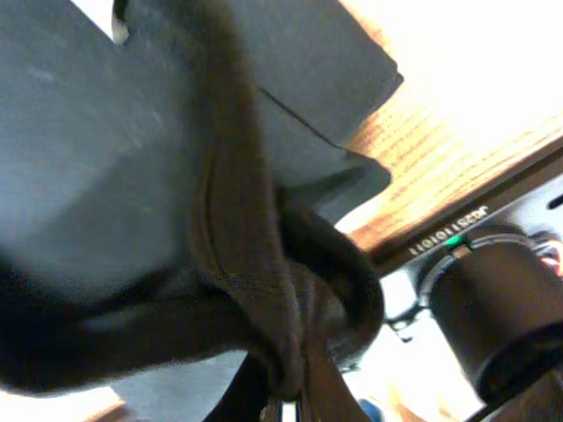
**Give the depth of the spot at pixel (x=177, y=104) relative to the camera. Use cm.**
16.8 centimeters

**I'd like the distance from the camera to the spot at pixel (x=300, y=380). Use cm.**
6.7 centimeters

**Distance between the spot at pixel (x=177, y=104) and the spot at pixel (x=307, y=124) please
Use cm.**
5.9 centimeters

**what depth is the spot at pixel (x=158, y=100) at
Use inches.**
6.6 inches

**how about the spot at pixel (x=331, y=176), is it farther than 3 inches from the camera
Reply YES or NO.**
YES

